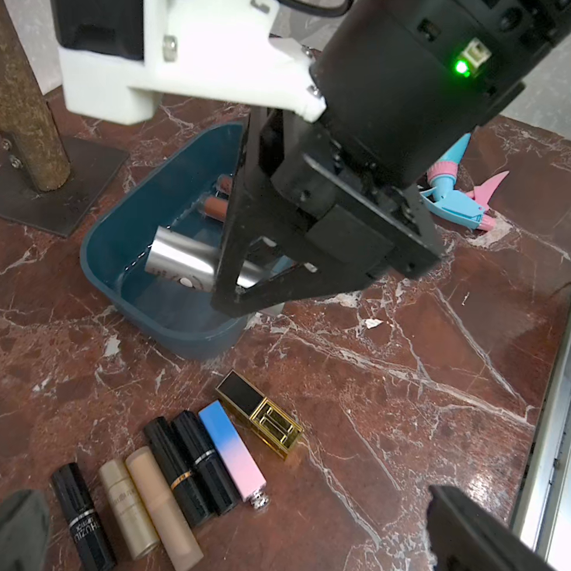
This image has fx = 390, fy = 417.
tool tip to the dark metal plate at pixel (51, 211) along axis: 38.3 cm
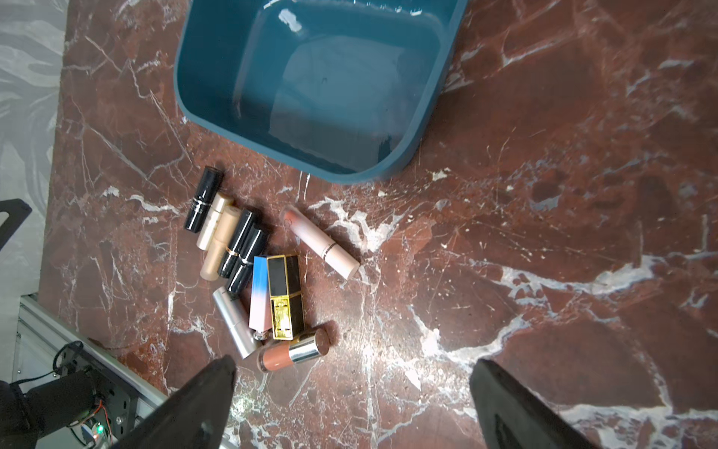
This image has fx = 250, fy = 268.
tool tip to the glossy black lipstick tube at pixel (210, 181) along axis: 21.9 cm
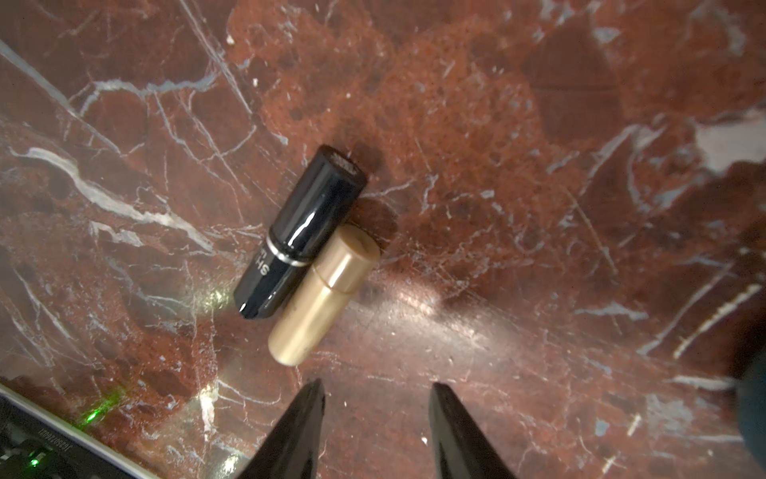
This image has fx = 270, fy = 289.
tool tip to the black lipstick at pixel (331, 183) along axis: 2.4 cm
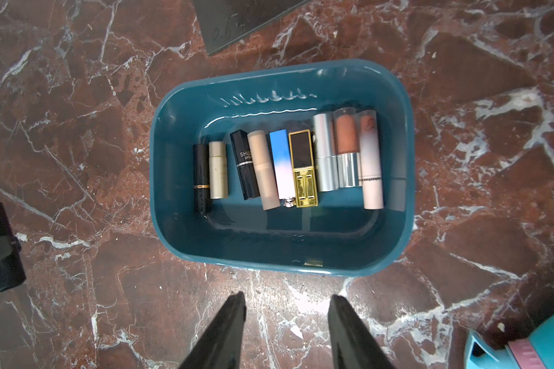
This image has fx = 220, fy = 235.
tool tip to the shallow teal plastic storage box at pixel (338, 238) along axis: 12.2 cm
